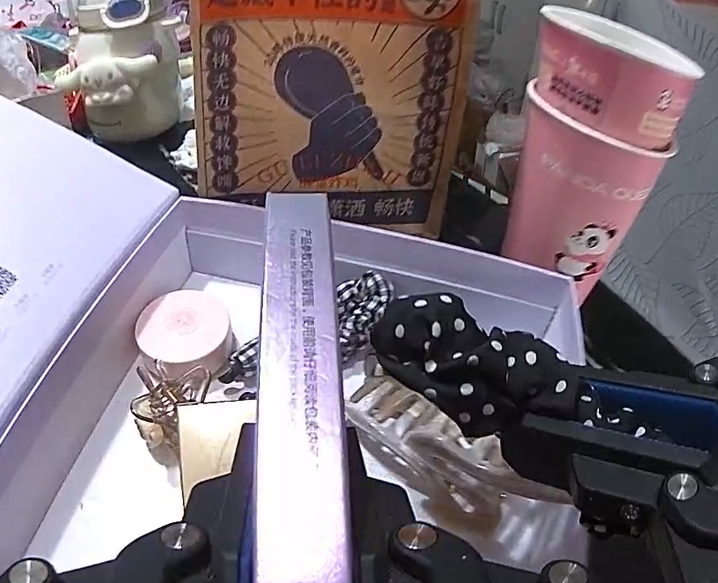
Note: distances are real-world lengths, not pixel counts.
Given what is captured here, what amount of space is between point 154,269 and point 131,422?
8.4cm

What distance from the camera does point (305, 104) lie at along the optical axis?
0.254 m

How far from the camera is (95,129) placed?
0.402 m

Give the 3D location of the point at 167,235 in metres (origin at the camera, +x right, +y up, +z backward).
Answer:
(-0.105, 0.032, -0.259)

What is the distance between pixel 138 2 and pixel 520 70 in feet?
6.398

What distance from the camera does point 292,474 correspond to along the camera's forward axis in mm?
75

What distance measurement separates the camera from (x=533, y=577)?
72 millimetres

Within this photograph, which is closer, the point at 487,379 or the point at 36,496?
the point at 487,379

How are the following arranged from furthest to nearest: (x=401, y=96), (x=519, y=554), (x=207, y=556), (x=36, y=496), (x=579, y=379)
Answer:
(x=401, y=96) → (x=519, y=554) → (x=36, y=496) → (x=579, y=379) → (x=207, y=556)

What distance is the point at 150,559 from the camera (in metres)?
0.066

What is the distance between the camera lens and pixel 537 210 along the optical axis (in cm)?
25.5

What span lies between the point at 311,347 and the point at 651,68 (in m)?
0.195

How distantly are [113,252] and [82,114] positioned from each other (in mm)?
266

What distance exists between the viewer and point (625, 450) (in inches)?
3.71

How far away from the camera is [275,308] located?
0.316 ft

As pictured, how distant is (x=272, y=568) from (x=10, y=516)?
165 millimetres

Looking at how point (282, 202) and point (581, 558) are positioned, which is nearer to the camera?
point (282, 202)

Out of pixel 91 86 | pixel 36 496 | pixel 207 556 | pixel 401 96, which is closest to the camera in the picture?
pixel 207 556

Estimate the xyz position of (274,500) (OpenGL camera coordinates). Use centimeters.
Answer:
(-1.2, -3.3, -7.2)

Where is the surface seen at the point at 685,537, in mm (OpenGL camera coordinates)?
(65, -45, -72)

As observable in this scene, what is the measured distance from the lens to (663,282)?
69.3 centimetres

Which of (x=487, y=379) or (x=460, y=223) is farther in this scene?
(x=460, y=223)
